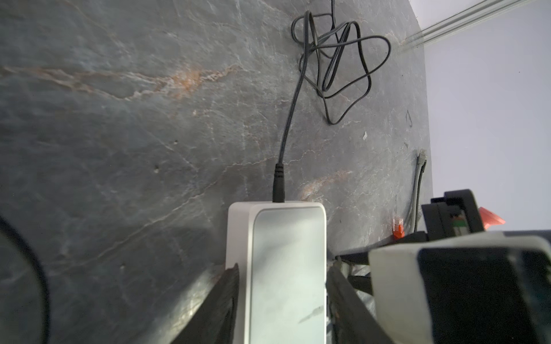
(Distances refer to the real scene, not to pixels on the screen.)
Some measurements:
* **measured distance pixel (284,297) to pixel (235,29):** 15.8 cm
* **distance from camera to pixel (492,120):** 54.4 cm
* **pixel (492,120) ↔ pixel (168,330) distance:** 81.8 cm
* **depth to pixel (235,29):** 12.5 cm
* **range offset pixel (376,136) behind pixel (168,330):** 18.9 cm
